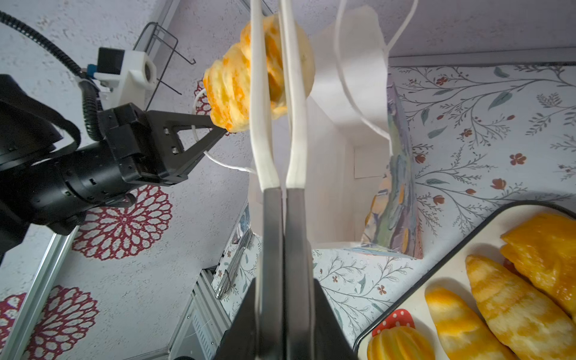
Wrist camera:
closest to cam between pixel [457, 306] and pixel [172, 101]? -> Pixel [457, 306]
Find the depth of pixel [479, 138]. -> 0.324 meters
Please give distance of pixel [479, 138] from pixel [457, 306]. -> 0.240 meters
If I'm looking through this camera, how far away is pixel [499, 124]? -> 0.312 meters
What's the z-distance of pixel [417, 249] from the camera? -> 0.295 meters
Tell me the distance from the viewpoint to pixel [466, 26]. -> 0.349 meters
